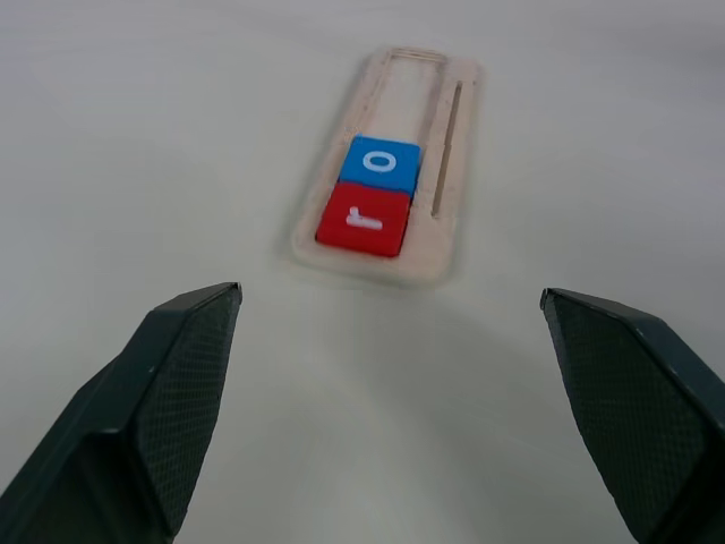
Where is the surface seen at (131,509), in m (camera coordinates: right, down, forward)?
(-0.032, 0.033, 0.062)

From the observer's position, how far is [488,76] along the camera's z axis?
27.0cm

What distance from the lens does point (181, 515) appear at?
0.07 m

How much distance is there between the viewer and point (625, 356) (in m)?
0.07

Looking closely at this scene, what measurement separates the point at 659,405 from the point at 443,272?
114mm

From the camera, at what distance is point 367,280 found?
0.578ft

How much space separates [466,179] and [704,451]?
0.17 m

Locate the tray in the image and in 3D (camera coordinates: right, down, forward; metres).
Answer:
(445, 137), at (0.044, -0.071, 0.228)

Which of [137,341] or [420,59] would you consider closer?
[137,341]

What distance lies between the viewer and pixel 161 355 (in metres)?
0.07

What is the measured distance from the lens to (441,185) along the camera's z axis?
8.09 inches

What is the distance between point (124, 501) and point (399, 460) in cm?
8.0

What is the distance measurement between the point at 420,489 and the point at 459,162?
0.501 ft

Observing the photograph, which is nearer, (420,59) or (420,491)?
(420,491)

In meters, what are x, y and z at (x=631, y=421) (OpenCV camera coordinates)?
(0.043, 0.023, 0.070)

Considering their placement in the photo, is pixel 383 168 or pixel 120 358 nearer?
pixel 120 358

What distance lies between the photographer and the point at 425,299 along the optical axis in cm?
16.8

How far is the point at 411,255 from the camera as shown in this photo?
18.1cm
